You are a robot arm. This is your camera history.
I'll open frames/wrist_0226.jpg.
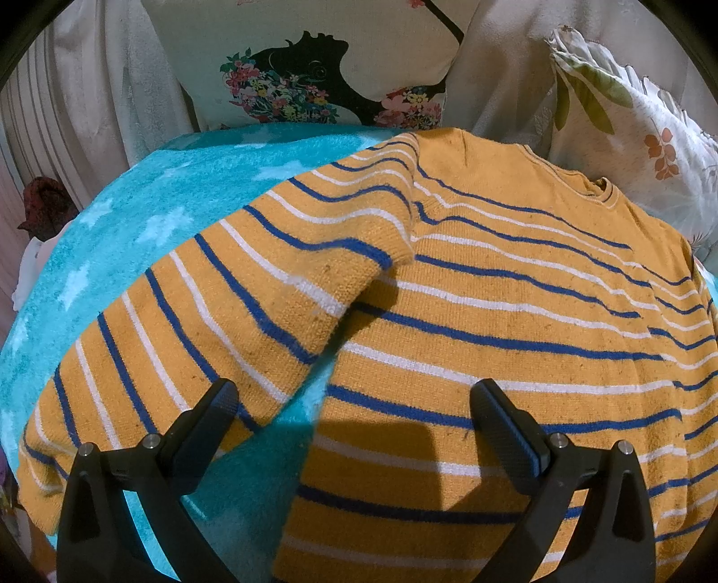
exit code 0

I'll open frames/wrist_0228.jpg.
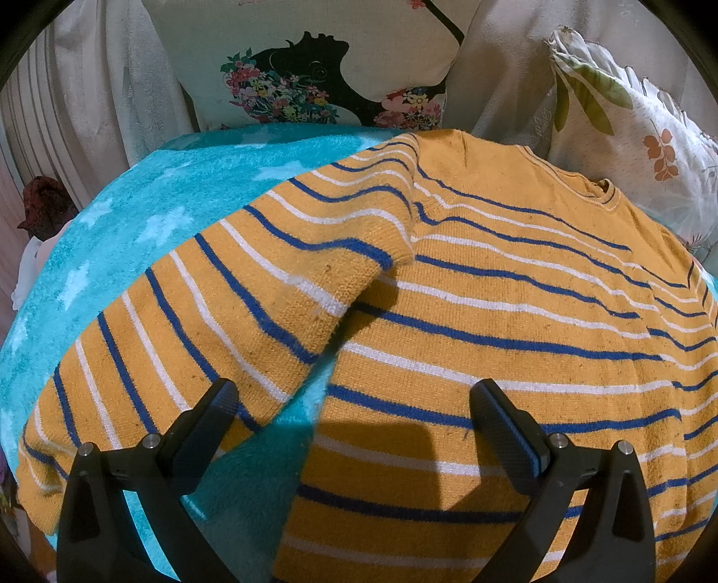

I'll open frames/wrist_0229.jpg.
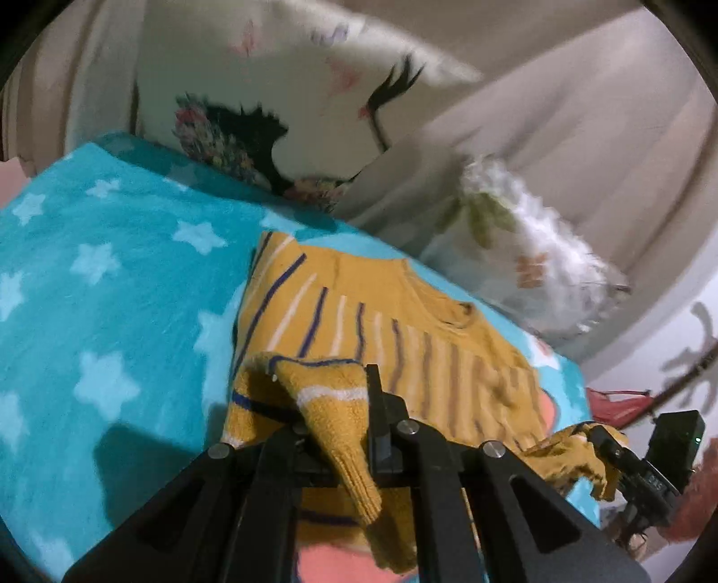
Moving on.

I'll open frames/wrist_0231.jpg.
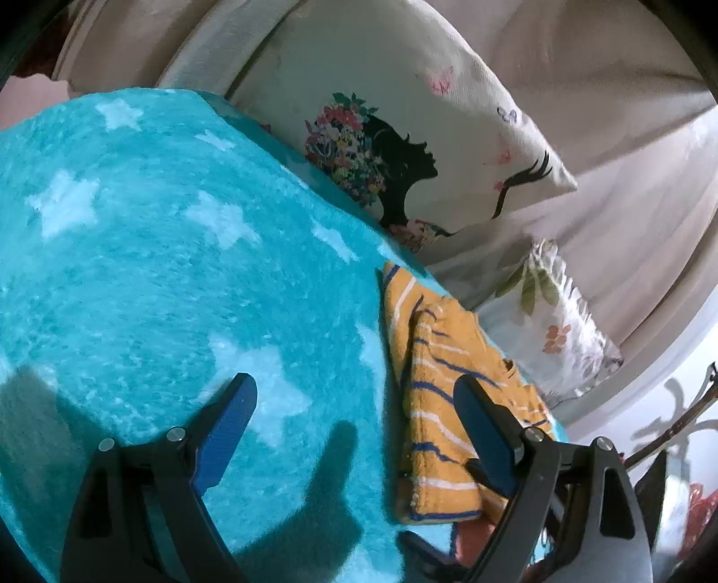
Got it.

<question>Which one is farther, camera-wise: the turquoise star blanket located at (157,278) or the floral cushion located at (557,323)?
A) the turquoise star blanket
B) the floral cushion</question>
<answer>B)</answer>
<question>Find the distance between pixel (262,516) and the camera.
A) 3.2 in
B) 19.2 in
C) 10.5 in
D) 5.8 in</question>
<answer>A)</answer>
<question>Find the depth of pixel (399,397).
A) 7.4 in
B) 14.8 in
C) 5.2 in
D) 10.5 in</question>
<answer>A)</answer>
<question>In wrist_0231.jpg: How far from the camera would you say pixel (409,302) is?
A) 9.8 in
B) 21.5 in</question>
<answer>A)</answer>
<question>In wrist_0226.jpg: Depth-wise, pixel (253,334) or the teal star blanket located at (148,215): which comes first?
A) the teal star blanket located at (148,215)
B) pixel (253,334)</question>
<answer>B)</answer>
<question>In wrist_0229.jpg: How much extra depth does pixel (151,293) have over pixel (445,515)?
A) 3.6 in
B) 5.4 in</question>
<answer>B)</answer>
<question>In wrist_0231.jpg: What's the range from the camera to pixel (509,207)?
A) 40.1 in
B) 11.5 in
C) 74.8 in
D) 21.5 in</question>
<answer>B)</answer>
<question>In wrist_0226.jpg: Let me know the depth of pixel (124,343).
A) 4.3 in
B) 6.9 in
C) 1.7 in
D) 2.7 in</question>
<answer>A)</answer>
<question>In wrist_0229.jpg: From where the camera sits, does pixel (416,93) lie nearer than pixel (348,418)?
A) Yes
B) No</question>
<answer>B)</answer>
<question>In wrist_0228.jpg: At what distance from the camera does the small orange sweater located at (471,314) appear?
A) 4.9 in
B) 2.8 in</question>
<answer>A)</answer>
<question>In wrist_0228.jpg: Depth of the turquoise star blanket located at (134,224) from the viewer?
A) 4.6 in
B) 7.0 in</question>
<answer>B)</answer>
